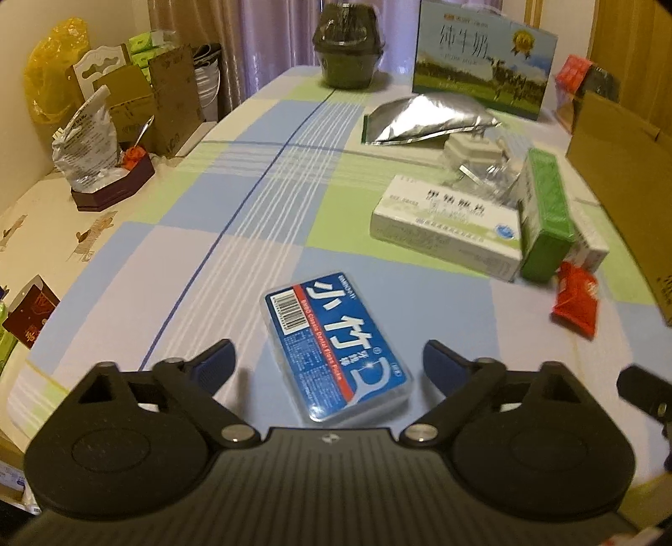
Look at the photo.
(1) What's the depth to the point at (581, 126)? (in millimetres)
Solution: 322 millimetres
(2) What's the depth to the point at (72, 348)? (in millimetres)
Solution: 164 millimetres
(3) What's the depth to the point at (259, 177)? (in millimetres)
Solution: 308 millimetres
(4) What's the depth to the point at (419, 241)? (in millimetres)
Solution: 227 millimetres
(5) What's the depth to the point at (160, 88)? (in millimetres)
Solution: 823 millimetres
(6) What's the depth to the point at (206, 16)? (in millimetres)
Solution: 1115 millimetres
